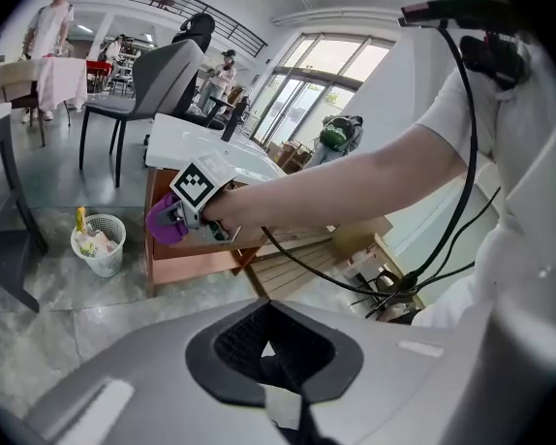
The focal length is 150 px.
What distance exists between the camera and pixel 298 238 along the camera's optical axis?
167.9 centimetres

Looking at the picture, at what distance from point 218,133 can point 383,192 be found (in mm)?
740

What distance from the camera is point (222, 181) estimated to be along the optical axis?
20.3 cm

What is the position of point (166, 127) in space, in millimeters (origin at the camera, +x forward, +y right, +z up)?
(360, -365, 324)

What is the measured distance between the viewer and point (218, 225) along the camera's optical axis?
254 millimetres

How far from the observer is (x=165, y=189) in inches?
11.39

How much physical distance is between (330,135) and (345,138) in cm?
17.5

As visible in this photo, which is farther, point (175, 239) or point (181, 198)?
point (175, 239)

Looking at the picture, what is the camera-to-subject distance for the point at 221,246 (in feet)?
2.036

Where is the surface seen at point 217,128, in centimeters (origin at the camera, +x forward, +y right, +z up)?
(117.5, -55.2, 89.1)

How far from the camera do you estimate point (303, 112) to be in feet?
11.478

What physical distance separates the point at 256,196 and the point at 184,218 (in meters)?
0.136

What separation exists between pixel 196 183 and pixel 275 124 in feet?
15.857

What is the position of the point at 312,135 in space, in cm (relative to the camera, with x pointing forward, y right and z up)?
(337.1, 88.5, 219.4)

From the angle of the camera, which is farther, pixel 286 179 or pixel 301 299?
pixel 301 299

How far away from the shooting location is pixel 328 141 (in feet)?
5.312

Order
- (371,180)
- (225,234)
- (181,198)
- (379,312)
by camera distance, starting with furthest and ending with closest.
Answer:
(379,312)
(225,234)
(181,198)
(371,180)

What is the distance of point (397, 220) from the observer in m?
2.010

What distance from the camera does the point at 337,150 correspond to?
168.4 cm

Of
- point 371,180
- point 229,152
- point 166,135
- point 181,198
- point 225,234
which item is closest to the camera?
point 371,180

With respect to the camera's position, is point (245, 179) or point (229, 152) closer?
point (245, 179)

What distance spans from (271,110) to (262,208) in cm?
534.5

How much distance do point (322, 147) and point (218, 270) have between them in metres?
1.812
